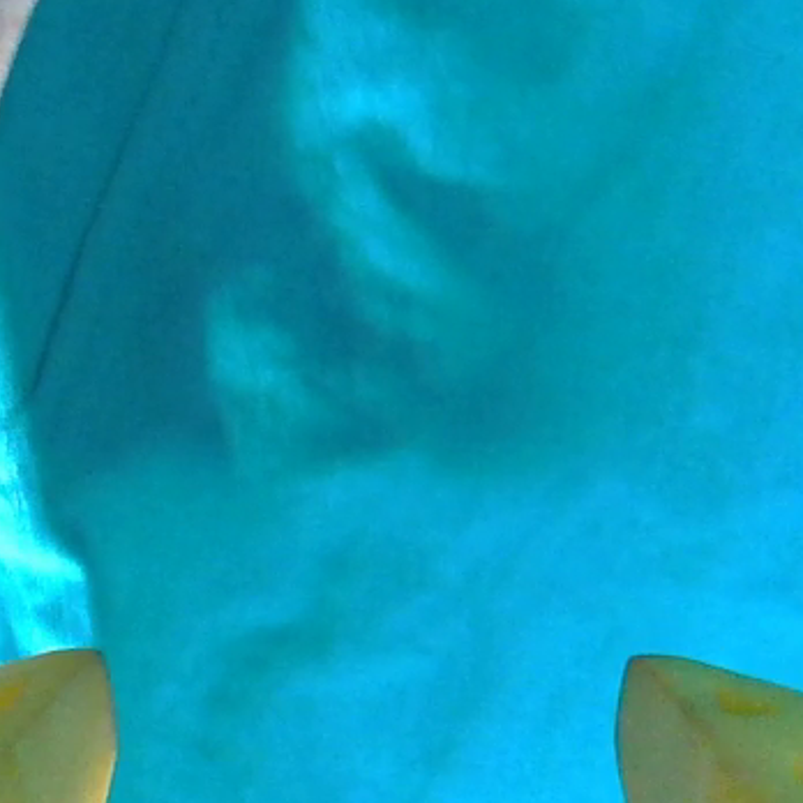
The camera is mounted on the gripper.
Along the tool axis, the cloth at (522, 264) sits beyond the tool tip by 1.8 in.
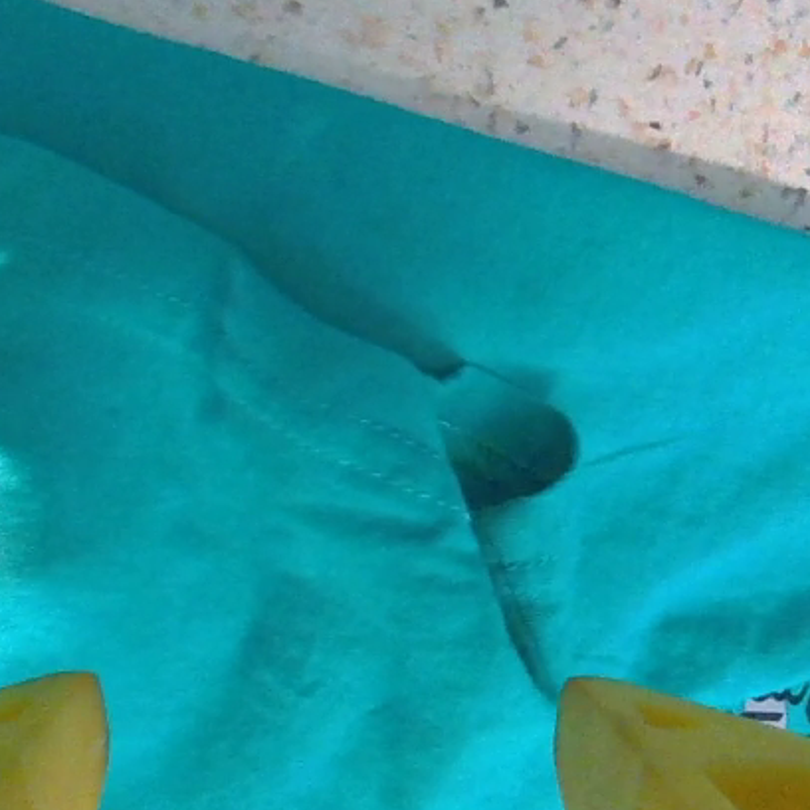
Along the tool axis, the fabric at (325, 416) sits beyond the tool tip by 2.0 in.
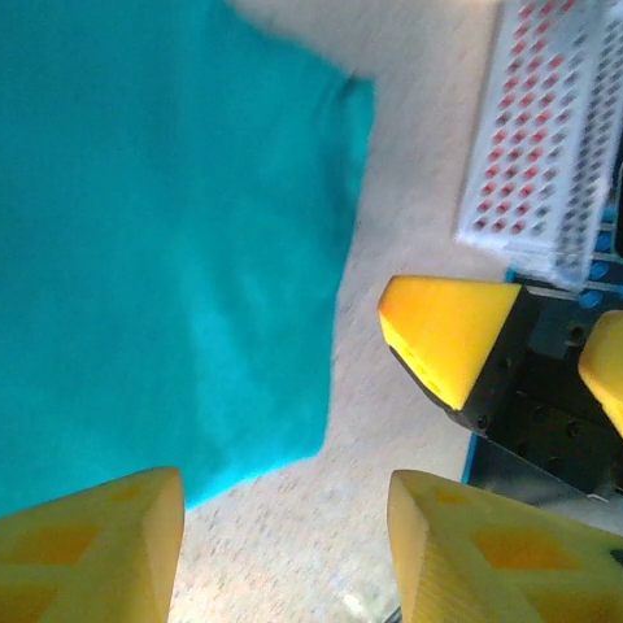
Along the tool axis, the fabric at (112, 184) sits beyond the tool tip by 3.6 in.
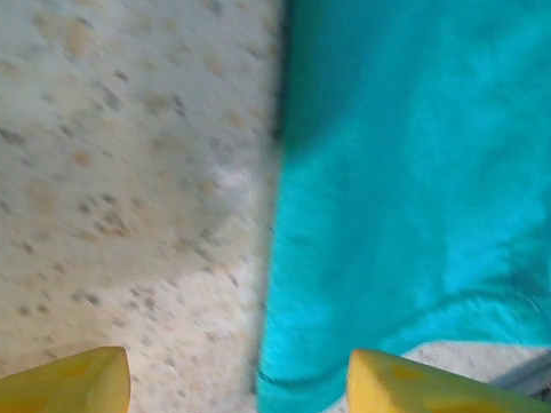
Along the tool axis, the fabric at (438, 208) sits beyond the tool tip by 1.8 in.
